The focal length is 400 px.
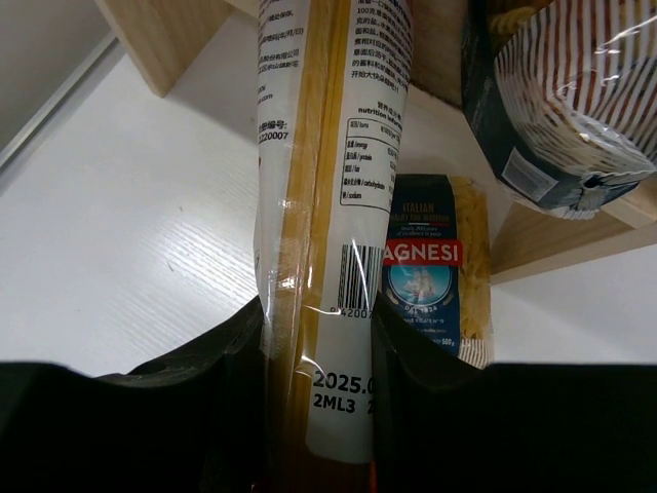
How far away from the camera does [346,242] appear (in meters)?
0.12

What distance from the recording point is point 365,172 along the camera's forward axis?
123 millimetres

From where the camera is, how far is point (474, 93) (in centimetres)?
17.2

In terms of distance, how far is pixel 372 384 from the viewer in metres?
0.11

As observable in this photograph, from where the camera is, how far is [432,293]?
0.32m

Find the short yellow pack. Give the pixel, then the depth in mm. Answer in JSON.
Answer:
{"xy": [437, 271], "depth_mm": 320}

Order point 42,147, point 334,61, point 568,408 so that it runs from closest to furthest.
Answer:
point 568,408, point 334,61, point 42,147

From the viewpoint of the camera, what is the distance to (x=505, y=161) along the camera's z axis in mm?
163

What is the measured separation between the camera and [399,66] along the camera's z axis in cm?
13.8

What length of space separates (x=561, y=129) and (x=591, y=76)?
0.047 feet

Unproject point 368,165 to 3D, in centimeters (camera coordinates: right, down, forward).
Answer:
(0.9, -2.4, 12.4)

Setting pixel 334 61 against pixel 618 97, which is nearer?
pixel 618 97

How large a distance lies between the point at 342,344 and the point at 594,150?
3.35 inches

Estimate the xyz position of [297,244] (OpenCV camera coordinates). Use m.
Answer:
(-0.012, 0.000, 0.120)

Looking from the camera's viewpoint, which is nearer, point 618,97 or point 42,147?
point 618,97

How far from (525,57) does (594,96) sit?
0.087ft

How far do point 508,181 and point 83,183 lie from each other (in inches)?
15.22

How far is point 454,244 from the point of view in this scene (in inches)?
12.88
